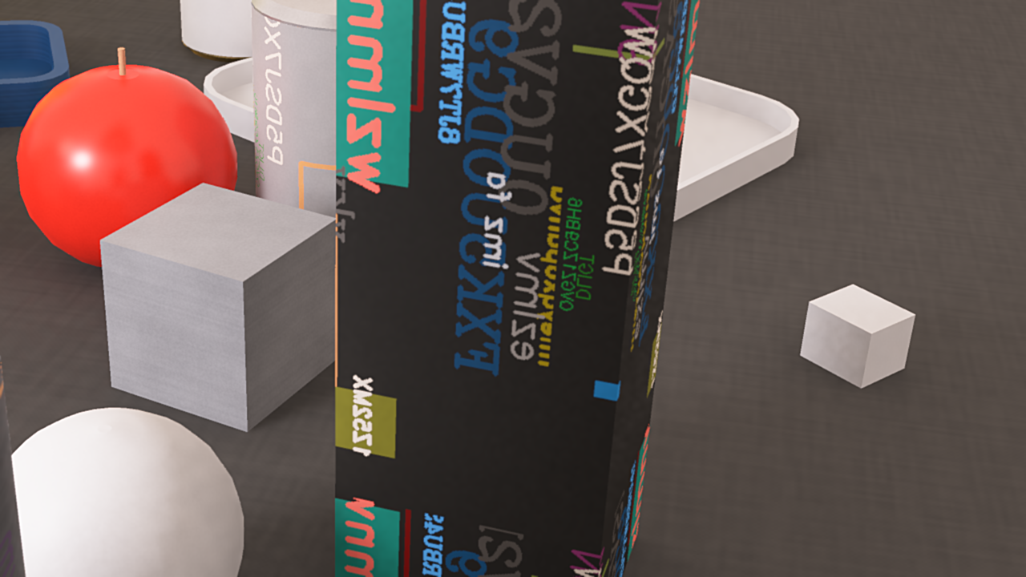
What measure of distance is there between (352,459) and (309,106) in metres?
0.20

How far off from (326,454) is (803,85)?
0.45 metres

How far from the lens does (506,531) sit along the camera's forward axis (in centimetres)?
38.3

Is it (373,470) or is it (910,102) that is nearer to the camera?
(373,470)

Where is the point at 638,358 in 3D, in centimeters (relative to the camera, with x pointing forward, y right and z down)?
(38.3, 3.2, 1.8)

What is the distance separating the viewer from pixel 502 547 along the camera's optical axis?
1.267ft

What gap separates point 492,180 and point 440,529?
0.332 feet

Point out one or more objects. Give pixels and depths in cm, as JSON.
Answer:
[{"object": "block", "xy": [220, 304], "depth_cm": 47.5}]

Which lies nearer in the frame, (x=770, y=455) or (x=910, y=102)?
(x=770, y=455)

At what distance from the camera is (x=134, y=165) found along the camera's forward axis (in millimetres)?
545

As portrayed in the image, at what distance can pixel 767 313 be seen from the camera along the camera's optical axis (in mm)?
588

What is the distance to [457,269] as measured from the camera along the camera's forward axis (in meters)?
0.35

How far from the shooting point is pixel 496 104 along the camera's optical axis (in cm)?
33.2

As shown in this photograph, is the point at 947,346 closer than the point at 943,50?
Yes

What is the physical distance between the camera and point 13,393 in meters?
0.51

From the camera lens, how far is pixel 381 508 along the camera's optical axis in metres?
0.39

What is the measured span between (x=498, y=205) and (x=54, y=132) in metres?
0.27

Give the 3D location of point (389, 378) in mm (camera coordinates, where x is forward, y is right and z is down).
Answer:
(373, -31, 23)
